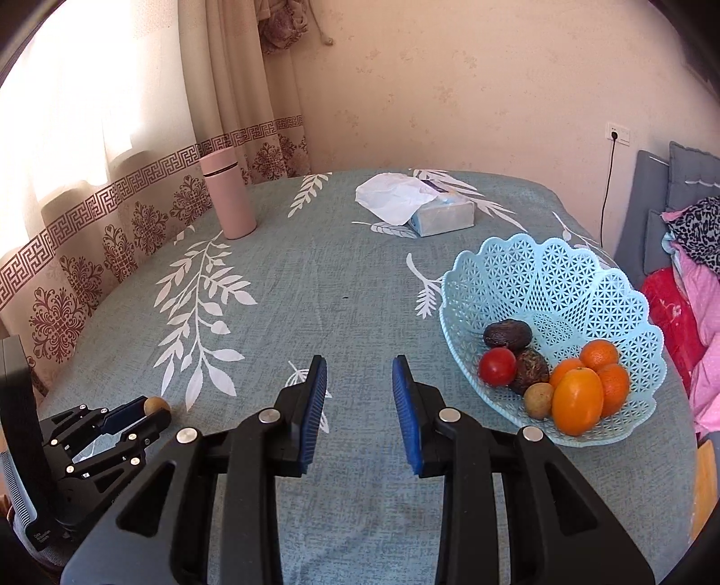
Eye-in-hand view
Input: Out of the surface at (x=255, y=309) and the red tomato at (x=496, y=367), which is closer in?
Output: red tomato at (x=496, y=367)
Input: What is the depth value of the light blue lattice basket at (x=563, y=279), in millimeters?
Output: 233
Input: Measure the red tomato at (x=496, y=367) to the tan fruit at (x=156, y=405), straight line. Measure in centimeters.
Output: 26.7
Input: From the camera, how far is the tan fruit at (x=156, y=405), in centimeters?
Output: 17.4
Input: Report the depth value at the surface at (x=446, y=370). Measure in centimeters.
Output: 21.2
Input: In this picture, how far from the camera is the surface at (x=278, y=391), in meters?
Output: 0.216
